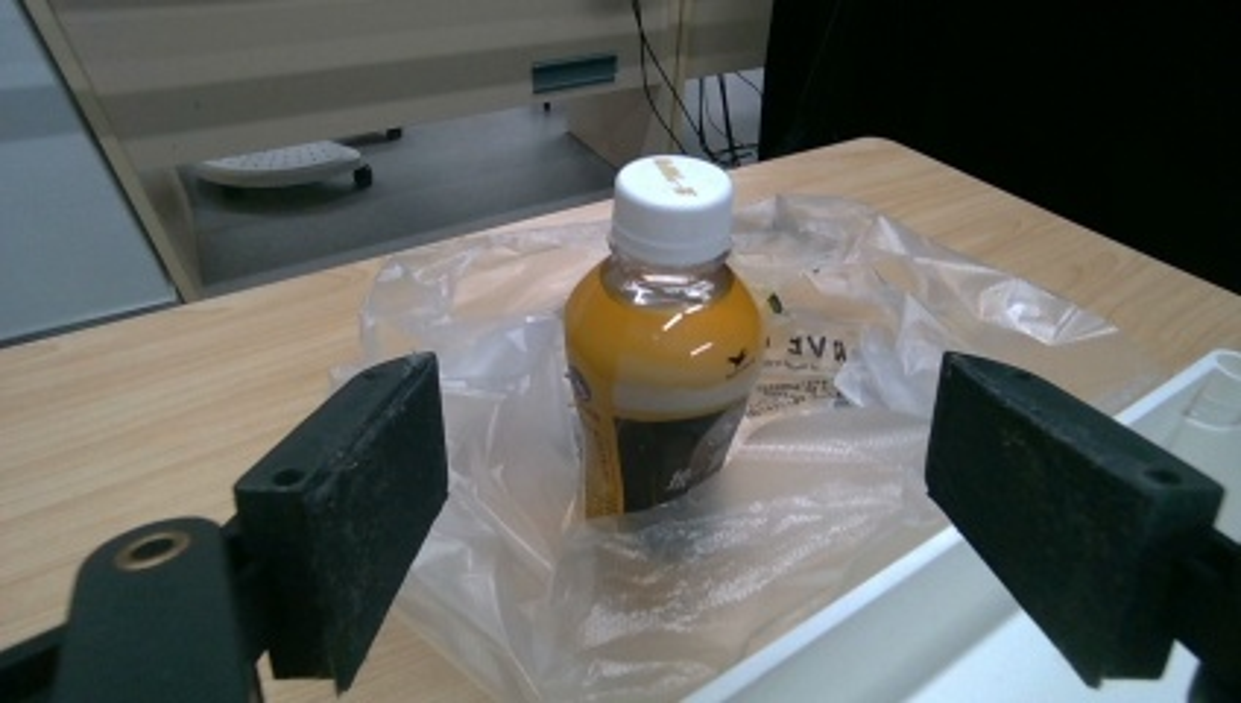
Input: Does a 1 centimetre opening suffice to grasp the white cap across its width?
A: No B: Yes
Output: A
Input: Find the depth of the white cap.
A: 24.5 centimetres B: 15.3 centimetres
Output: B
